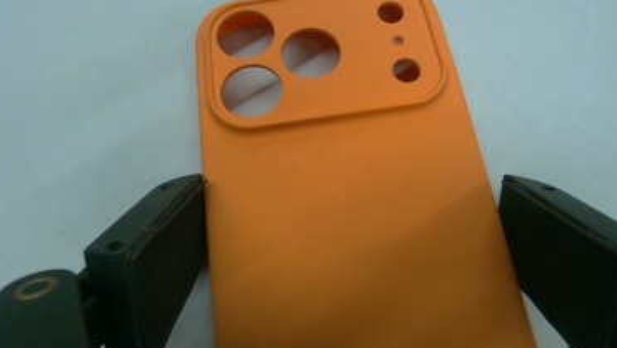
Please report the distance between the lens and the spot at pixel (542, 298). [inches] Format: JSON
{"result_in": 2.9}
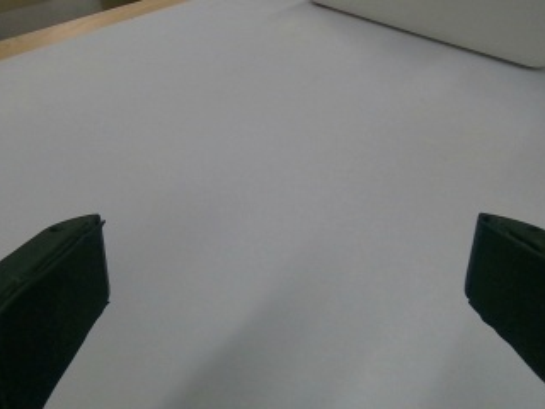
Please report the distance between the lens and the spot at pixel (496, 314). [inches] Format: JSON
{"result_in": 3.4}
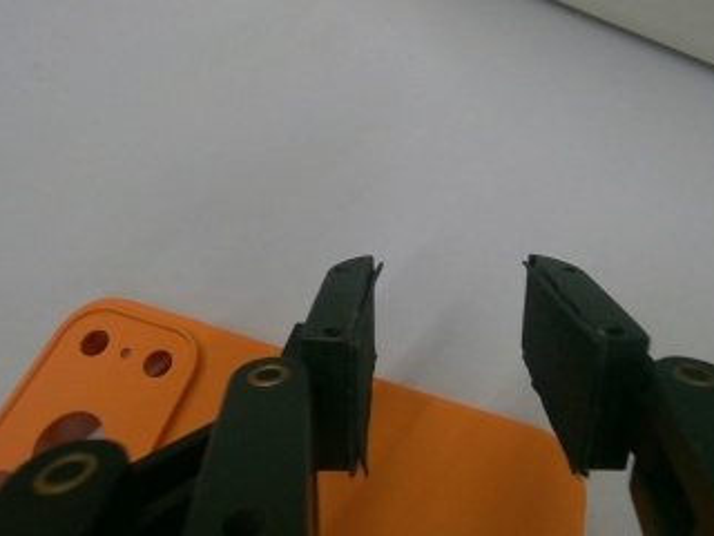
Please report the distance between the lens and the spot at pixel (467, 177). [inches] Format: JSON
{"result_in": 7.1}
